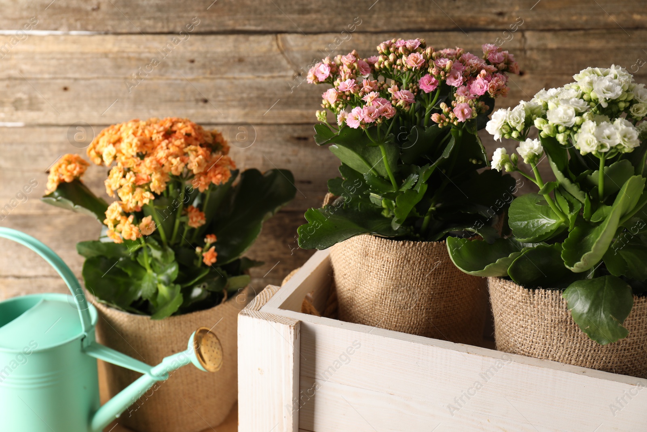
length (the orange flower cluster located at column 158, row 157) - 0.123 m.
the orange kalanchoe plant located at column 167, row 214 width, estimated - 0.208 m.
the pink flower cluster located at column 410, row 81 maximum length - 0.155 m.
